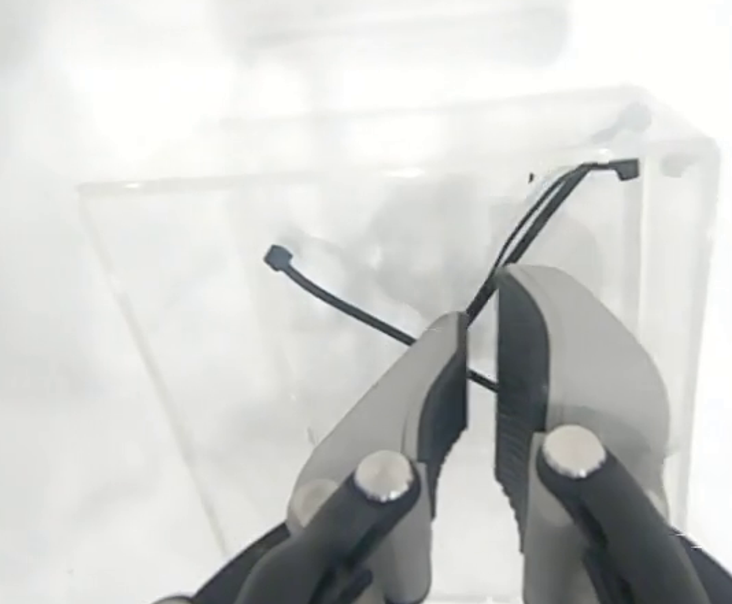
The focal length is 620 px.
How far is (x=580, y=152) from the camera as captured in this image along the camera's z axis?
4.53 inches

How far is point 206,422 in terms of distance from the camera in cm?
17.1

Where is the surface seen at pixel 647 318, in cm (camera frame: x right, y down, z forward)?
(6.3, 0.4, 12.7)

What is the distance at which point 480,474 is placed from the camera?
0.160 metres

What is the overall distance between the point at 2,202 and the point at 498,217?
11.0cm

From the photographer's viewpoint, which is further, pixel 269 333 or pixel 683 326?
pixel 269 333

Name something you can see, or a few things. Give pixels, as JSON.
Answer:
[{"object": "clear box", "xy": [177, 315]}]

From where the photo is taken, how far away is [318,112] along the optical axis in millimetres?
125

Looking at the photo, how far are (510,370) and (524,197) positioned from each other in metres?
0.039

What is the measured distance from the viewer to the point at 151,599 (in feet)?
0.697

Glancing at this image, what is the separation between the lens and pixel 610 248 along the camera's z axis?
0.122 meters

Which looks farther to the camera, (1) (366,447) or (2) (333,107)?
(2) (333,107)

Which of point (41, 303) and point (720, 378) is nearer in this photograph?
point (720, 378)

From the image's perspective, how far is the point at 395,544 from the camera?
80mm

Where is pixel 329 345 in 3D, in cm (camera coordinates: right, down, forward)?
(-0.7, 1.1, 15.0)

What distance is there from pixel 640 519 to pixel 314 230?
0.090 m

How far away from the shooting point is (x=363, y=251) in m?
0.136
